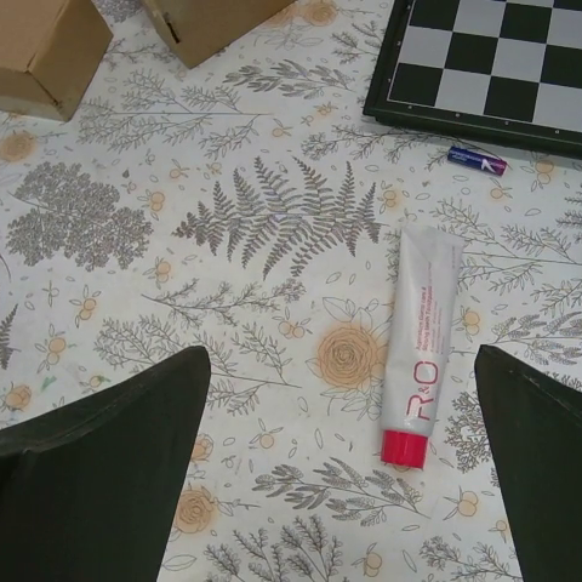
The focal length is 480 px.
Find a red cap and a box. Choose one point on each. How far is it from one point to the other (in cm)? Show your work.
Red cap: at (403, 449), depth: about 28.0 cm
Box: at (28, 53), depth: about 35.7 cm
Gap across the image: about 38.8 cm
Depth gap = 35.7 - 28.0 = 7.7 cm
Total distance = sqrt(gap across the image^2 + depth gap^2) = sqrt(38.8^2 + 7.7^2) = 39.6 cm
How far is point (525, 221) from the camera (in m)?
0.342
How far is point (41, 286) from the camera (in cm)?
36.0
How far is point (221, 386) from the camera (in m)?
0.327
